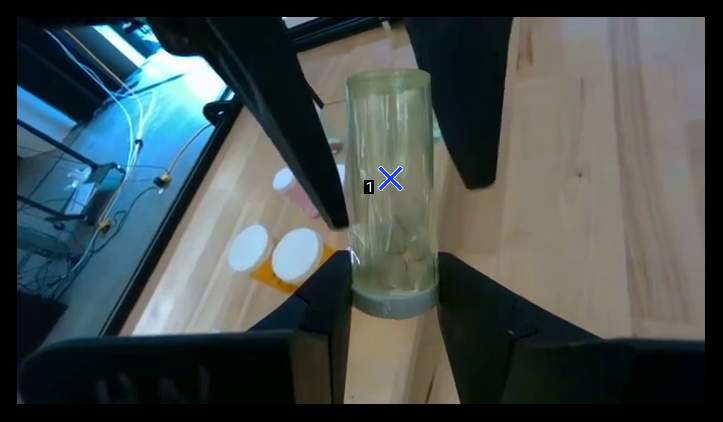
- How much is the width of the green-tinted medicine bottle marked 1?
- 0.025 metres
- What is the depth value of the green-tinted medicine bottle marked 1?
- 0.093 metres
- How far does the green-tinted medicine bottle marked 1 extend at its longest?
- 0.067 metres
